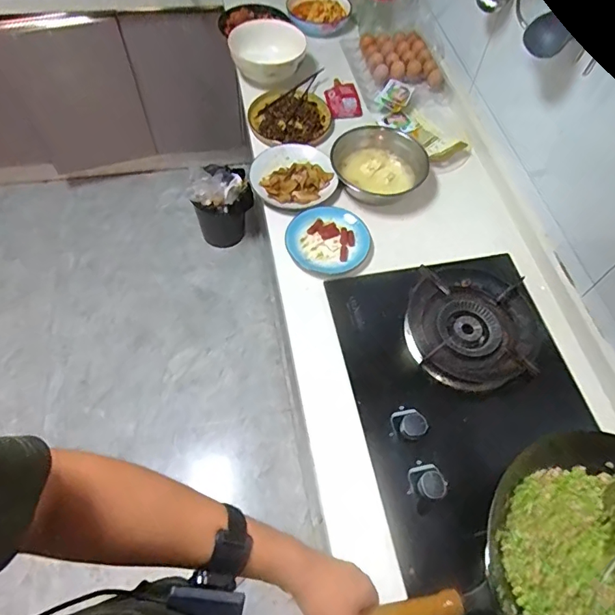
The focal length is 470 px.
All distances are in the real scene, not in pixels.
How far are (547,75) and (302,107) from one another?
577mm

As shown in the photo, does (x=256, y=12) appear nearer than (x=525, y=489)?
No

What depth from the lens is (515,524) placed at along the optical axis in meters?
0.64

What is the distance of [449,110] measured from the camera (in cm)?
127.8

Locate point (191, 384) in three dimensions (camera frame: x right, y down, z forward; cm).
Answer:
(-42.8, 28.6, 173.0)

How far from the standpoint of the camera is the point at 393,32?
1.36m

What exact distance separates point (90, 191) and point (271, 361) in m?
1.22

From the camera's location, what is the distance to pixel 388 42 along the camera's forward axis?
52.84 inches

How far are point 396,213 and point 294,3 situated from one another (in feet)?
2.67

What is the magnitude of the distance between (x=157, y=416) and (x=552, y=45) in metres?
1.55

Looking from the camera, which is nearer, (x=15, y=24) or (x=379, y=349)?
(x=379, y=349)

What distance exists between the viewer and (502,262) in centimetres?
96.7

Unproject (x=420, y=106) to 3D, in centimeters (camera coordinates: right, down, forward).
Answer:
(31.2, -55.7, 129.5)

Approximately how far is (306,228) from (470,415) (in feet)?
1.64

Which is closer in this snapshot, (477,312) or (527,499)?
(527,499)

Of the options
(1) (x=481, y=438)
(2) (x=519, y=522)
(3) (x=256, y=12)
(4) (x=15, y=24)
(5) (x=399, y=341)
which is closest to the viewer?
(2) (x=519, y=522)

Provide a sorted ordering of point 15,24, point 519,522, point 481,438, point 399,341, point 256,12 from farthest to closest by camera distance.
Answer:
point 15,24 → point 256,12 → point 399,341 → point 481,438 → point 519,522

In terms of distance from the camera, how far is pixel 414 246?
3.428 feet

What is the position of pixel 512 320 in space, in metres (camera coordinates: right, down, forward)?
(0.391, 0.025, 0.889)

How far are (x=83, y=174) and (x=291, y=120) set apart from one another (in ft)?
4.95

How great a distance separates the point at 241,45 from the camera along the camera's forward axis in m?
1.19

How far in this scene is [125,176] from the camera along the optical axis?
224.7 cm

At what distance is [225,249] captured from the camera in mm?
1996
